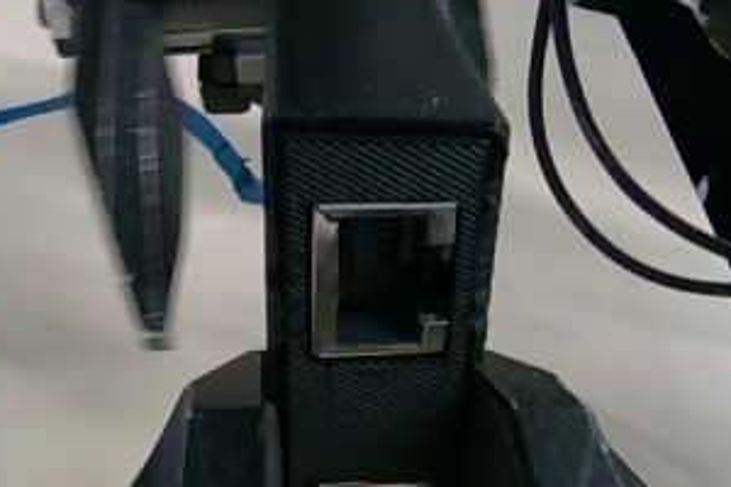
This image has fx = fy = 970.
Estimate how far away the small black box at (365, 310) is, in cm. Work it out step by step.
True size: about 1.9 cm
Edges: (269, 310), (486, 310)
Size in the image = 486 - 269 = 217 px
Depth = focal length * true size / size in the image = 970 * 1.9 / 217 = 8.5 cm
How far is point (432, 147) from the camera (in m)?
0.077
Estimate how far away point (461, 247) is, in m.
0.081
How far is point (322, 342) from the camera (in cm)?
8.3
